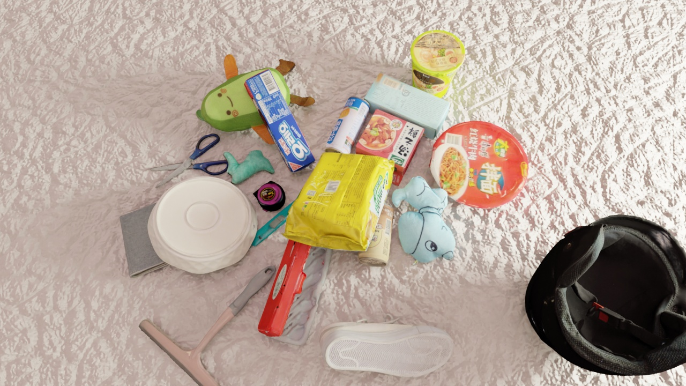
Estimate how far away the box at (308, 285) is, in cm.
91.7
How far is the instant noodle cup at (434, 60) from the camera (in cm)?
105.3
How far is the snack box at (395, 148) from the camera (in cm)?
103.0
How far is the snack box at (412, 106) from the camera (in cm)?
106.2
